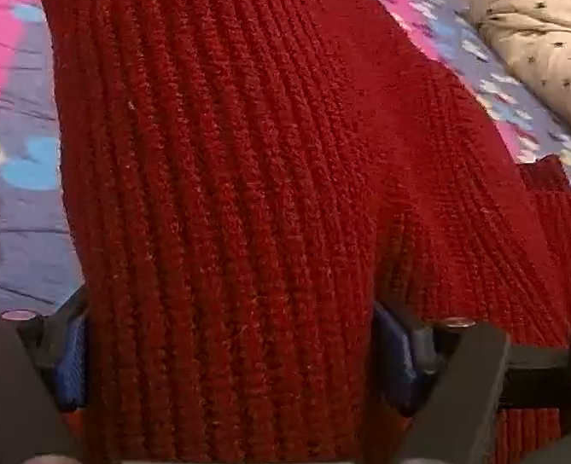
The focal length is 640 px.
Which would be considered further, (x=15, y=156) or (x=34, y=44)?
(x=34, y=44)

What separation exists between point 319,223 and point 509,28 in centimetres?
138.7

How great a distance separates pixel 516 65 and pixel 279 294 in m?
1.335

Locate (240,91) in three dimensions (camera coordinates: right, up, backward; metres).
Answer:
(-0.008, 0.025, -0.113)

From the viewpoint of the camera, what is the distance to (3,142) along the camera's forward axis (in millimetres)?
409

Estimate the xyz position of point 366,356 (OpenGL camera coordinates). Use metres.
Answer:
(0.015, -0.023, -0.114)

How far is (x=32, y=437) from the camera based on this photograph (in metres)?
0.068

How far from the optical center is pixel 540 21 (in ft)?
4.136

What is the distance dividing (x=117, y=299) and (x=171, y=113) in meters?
0.034

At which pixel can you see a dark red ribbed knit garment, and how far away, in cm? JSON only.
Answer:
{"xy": [225, 91], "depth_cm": 11.2}

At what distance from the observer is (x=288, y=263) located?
0.351ft

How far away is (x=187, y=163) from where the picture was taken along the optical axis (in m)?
0.108

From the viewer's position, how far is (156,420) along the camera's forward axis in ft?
0.335

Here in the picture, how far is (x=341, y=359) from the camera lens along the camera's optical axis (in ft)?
0.357

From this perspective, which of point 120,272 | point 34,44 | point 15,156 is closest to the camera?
point 120,272

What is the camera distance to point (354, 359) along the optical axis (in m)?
0.111

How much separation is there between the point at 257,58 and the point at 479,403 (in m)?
0.075
